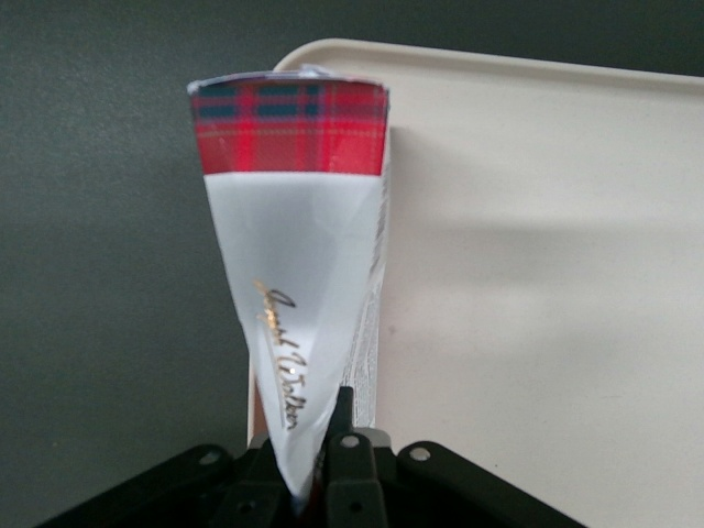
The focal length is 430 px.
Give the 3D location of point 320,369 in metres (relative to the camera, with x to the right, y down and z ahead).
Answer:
(-0.009, 0.026, 0.110)

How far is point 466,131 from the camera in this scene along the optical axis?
20.1cm

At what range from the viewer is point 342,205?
104mm

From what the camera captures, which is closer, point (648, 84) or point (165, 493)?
point (165, 493)

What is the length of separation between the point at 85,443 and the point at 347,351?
178 millimetres

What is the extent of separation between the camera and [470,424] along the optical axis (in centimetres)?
23.1

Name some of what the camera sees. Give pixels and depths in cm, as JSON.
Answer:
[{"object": "tray", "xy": [529, 275], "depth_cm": 21.8}, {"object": "red cookie box", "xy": [294, 275], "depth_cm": 10.3}]

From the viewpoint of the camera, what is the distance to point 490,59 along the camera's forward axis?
0.192 meters

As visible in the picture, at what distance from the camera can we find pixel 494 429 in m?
0.233

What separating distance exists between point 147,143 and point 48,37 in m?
0.056

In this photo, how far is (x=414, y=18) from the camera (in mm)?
190

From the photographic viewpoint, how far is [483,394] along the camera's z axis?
0.750 ft

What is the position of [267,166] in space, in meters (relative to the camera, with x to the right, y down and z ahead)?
(-0.020, -0.024, 0.099)

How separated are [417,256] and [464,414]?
91 mm

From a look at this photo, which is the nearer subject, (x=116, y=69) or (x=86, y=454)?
(x=116, y=69)

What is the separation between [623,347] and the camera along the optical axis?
230 mm

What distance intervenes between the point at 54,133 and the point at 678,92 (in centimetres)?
29.0

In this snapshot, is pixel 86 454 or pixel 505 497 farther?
pixel 86 454
